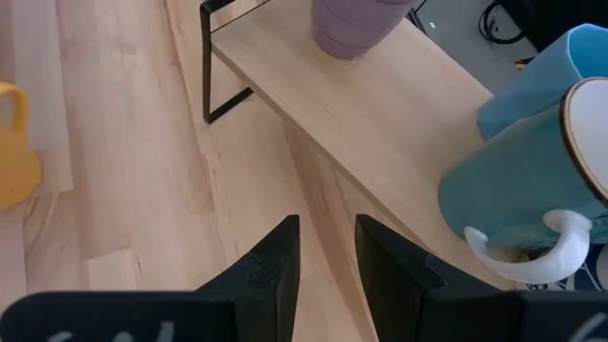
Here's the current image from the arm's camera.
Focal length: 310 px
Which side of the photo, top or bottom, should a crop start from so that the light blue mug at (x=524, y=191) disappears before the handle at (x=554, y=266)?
top
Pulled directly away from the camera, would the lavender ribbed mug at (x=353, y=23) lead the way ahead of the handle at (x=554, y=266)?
yes
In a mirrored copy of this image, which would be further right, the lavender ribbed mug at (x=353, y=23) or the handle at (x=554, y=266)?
the lavender ribbed mug
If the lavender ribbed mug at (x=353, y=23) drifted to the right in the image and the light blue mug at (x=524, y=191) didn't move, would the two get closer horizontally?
yes
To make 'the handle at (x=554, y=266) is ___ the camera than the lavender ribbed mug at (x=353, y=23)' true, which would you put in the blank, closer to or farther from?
closer to
